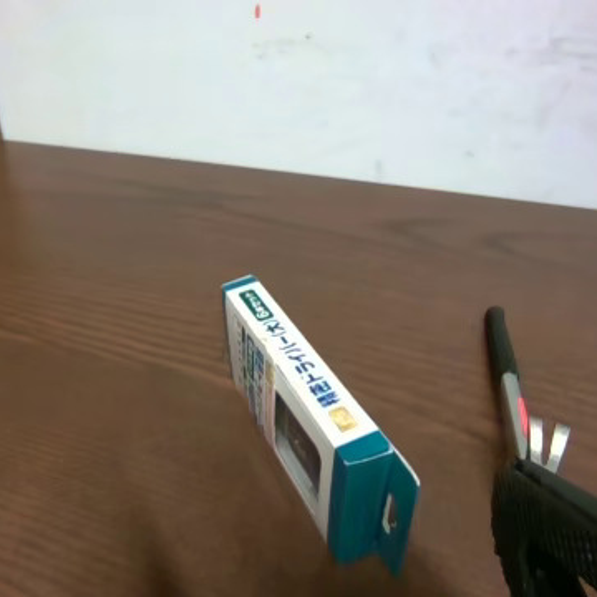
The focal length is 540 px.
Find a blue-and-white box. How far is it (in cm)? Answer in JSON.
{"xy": [314, 417], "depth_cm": 22.2}
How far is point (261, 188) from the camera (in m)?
0.592
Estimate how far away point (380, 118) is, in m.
0.561
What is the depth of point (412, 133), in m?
0.559
